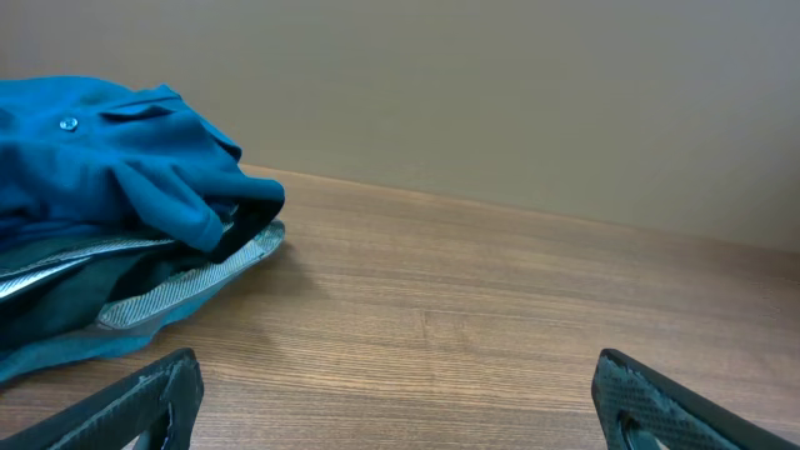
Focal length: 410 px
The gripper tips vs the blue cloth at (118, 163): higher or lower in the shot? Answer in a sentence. The gripper tips are lower in the shot.
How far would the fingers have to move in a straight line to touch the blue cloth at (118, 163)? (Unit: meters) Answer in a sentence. It's 0.228 metres.
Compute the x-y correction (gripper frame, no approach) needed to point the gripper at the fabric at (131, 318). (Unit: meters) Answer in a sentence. Go 0.164 metres to the left and 0.087 metres down.
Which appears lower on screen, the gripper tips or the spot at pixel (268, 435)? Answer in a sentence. In the photo, the spot at pixel (268, 435) appears lower than the gripper tips.
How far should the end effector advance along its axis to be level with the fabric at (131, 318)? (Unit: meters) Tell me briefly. About 0.125 metres along the axis.
